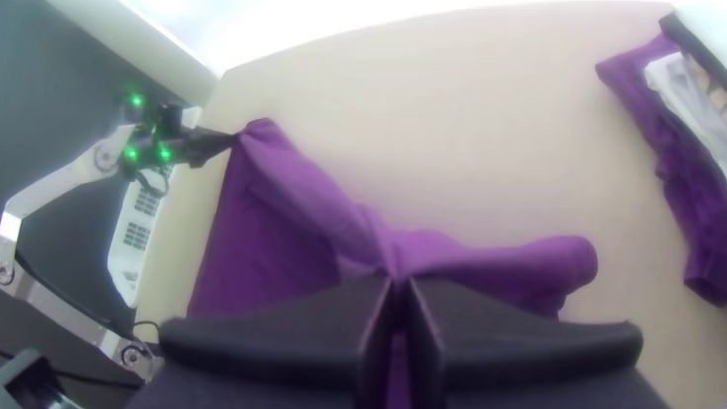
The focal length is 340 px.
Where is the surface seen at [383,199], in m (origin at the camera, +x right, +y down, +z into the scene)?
(0.022, -0.006, 0.375)

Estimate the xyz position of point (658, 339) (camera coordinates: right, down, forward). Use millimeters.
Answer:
(229, 114, 175)

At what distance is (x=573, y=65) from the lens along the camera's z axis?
295mm

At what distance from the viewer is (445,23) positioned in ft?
1.393

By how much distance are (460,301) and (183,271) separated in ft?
2.114

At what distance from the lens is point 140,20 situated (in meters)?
0.906

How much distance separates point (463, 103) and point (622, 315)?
0.906 feet

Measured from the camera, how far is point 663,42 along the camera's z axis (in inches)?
8.19

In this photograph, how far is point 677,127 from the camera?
7.03 inches

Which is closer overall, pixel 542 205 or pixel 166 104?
pixel 542 205

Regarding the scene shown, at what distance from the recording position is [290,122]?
533mm

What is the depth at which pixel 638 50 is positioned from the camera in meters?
0.223

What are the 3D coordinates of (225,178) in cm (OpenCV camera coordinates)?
(-25.0, -4.4, 57.5)

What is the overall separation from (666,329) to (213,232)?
2.012 ft

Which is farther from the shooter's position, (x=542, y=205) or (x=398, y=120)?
(x=398, y=120)

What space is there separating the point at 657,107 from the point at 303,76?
536 mm

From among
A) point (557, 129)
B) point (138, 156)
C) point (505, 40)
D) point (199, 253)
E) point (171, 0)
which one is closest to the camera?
point (557, 129)

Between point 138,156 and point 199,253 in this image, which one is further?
point 199,253

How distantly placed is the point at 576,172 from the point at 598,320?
0.135 m

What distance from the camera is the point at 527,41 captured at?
1.109 ft

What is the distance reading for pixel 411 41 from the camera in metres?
0.446

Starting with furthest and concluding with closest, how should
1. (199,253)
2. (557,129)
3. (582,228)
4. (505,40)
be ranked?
1. (199,253)
2. (505,40)
3. (557,129)
4. (582,228)

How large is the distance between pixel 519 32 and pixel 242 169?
0.462 meters
